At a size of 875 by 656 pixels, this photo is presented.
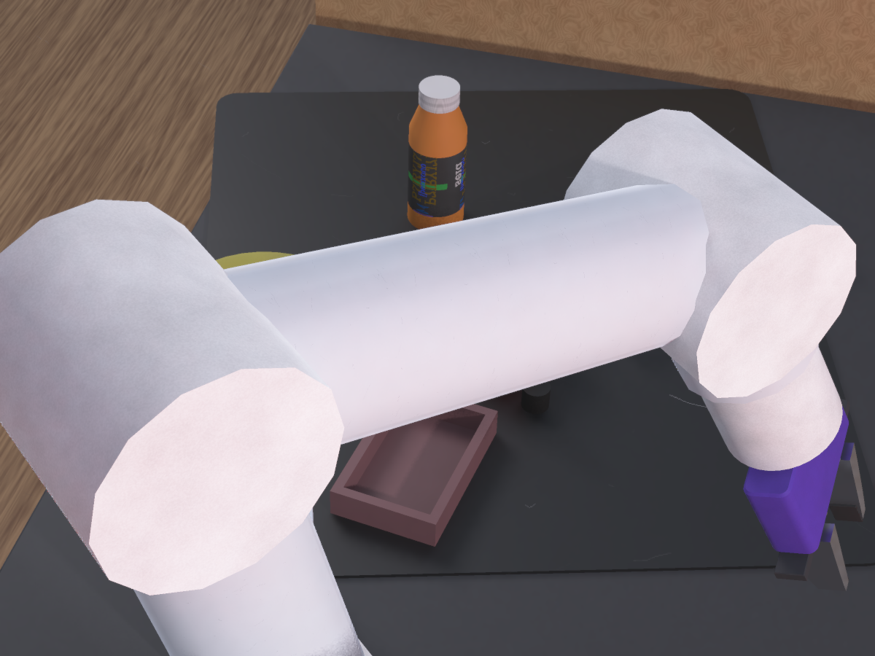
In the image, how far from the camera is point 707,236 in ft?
2.52

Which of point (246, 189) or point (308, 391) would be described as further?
point (246, 189)

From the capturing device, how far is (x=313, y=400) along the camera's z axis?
58.3cm

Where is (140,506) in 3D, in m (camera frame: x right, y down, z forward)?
(-0.093, 0.056, 0.564)

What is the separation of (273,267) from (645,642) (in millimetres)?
526

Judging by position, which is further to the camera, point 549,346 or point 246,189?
point 246,189

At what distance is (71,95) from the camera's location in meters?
2.99

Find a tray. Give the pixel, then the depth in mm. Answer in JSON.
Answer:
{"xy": [415, 473], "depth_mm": 1173}

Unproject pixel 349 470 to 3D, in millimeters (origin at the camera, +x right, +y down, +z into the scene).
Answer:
(-56, 91, 1150)

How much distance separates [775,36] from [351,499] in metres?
0.64

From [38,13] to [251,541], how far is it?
2.72 metres

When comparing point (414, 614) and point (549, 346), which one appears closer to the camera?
point (549, 346)

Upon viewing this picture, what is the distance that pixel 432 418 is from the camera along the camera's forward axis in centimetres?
121.2

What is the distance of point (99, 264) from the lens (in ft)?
1.93

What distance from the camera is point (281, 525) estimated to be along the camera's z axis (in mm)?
611

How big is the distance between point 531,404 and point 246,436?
0.65 m

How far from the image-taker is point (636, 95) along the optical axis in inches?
59.48

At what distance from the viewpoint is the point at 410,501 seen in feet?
3.79
